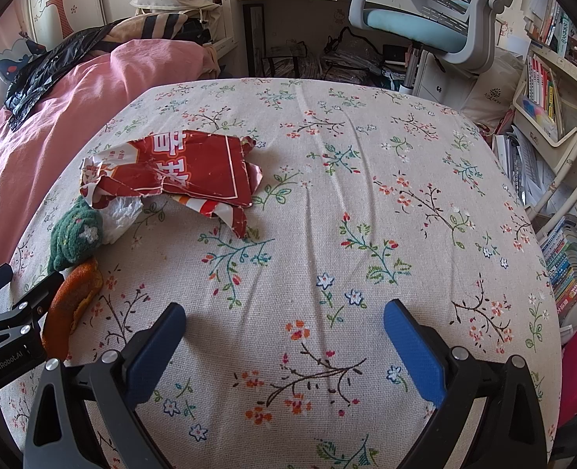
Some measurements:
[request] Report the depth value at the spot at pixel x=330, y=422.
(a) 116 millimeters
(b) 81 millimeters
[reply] b
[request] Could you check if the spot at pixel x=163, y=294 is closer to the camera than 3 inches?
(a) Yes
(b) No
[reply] b
